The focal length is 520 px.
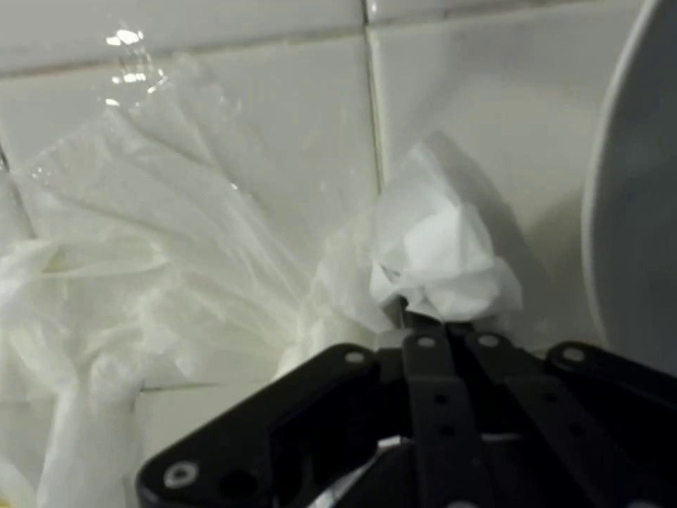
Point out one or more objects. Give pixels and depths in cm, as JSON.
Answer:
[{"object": "tiled counter", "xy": [501, 77], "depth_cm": 14.7}]

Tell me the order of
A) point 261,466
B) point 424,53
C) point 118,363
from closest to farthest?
point 261,466
point 424,53
point 118,363

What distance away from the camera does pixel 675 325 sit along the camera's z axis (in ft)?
0.522

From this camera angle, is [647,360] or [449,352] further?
[647,360]

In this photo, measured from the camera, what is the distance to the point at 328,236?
0.167 m

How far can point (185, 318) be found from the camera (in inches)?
7.06

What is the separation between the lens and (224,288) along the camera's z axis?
0.572 ft

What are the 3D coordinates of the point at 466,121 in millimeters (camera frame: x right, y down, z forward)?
(37, -39, 152)

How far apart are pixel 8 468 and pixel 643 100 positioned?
0.250 meters

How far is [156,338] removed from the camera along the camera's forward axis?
0.599 ft

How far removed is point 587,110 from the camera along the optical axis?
0.151m

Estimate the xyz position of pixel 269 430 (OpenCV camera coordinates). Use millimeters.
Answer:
(-13, 33, 95)

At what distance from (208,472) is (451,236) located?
88mm

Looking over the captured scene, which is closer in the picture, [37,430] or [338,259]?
[338,259]

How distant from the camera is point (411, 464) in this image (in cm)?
8.4

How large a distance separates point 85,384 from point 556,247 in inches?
6.76

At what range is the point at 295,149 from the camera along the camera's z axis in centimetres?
15.5

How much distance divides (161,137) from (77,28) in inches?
1.39
